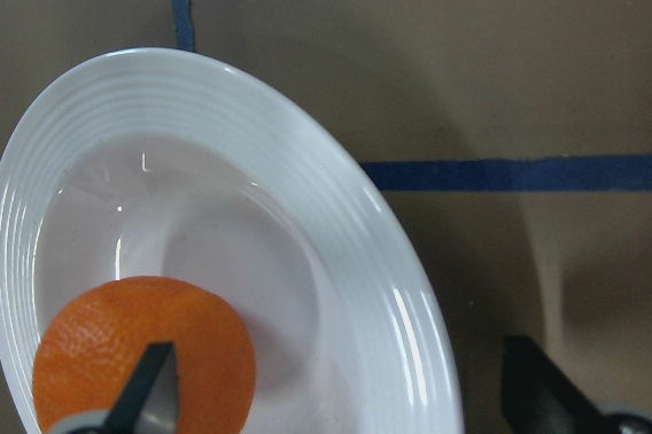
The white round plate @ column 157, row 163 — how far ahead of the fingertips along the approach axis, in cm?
5.1 centimetres ahead.
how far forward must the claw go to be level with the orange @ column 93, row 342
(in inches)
The orange @ column 93, row 342: 0.3 inches.
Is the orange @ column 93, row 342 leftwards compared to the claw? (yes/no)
yes
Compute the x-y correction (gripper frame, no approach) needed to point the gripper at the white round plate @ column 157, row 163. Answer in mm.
Go 65 millimetres to the left and 50 millimetres up.
